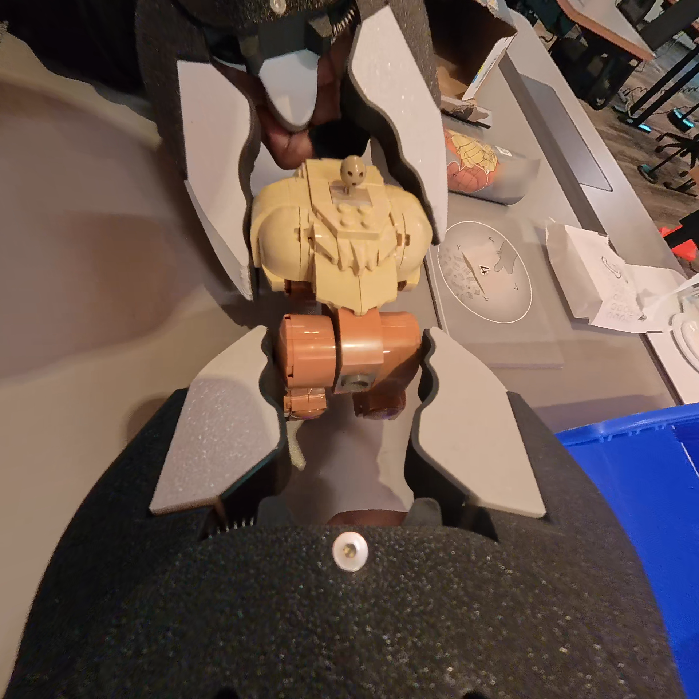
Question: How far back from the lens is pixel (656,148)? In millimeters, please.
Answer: The depth is 3354mm.

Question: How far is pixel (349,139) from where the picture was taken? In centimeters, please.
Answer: I'd say 16.5cm.

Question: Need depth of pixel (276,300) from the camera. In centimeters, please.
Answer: Around 20.0cm.

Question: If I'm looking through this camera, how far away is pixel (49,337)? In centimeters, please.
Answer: About 15.0cm.

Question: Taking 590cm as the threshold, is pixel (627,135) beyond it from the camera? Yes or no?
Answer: No.

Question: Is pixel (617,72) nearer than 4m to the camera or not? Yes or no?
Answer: Yes.

